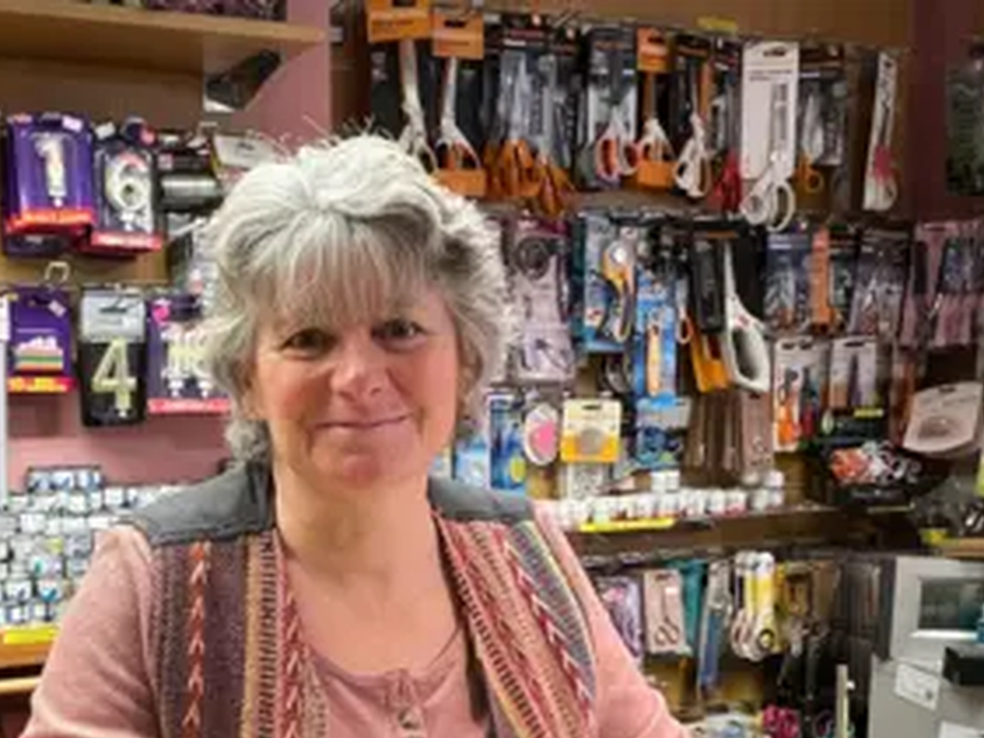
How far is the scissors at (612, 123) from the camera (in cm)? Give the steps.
Edges: (622, 60), (618, 185)
True span parallel to the image plane: about 29.2 cm
Span in the image = sqrt((622 - 618)^2 + (185 - 60)^2) = 125 px
Focal length: about 1300 px
Distance from the camera = focal length * true span / span in the image = 1300 * 29.2 / 125 = 303.7 cm
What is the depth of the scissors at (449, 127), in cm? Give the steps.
Edges: (453, 57), (460, 171)
True span parallel to the image plane: about 25.2 cm
Span in the image = sqrt((460 - 453)^2 + (171 - 57)^2) = 114 px
Distance from the camera = focal length * true span / span in the image = 1300 * 25.2 / 114 = 287.4 cm
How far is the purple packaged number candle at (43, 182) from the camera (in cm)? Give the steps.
Edges: (49, 113), (49, 234)
True span parallel to the image plane: about 22.0 cm
Span in the image = 234 - 113 = 121 px
Distance from the camera = focal length * true span / span in the image = 1300 * 22.0 / 121 = 236.4 cm
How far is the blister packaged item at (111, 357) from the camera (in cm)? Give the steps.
Edges: (113, 289), (110, 426)
True span parallel to the image plane: about 26.2 cm
Span in the image = sqrt((113 - 110)^2 + (426 - 289)^2) = 137 px
Distance from the camera = focal length * true span / span in the image = 1300 * 26.2 / 137 = 248.6 cm
